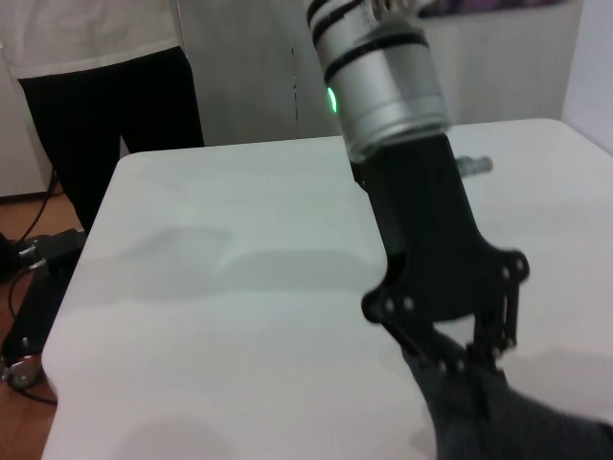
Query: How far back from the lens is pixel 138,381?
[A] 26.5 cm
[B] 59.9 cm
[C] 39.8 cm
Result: [C] 39.8 cm
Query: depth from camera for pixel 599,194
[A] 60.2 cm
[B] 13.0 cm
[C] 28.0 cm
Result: [A] 60.2 cm
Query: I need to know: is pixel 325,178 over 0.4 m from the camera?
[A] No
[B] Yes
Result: [B] Yes
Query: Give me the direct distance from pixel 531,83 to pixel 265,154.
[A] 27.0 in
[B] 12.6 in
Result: [A] 27.0 in
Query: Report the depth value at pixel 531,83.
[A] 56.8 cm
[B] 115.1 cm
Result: [B] 115.1 cm
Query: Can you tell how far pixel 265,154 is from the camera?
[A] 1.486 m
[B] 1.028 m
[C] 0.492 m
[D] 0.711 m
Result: [D] 0.711 m
